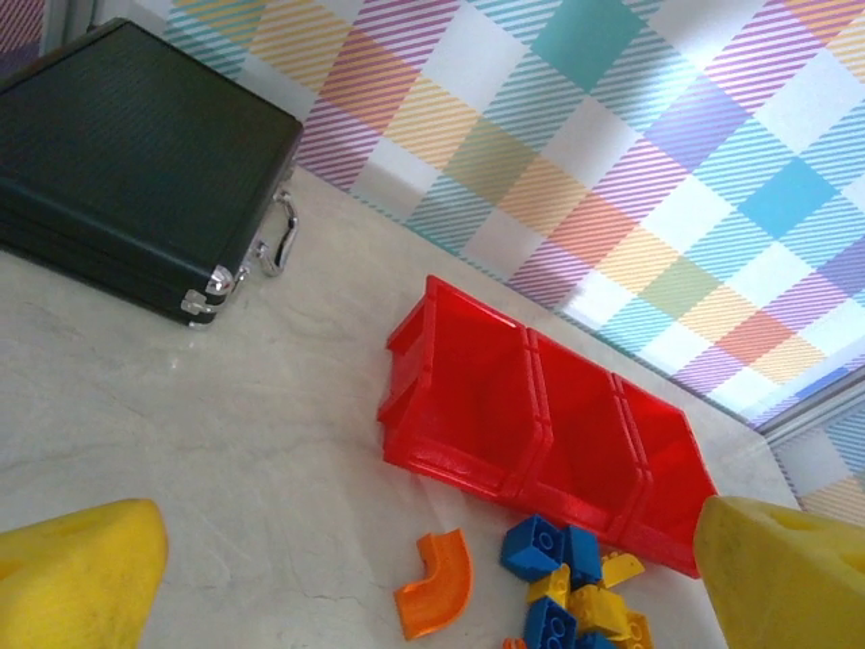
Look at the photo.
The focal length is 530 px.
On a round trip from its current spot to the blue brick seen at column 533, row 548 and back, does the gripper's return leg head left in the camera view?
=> yes
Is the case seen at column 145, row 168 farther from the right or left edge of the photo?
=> right
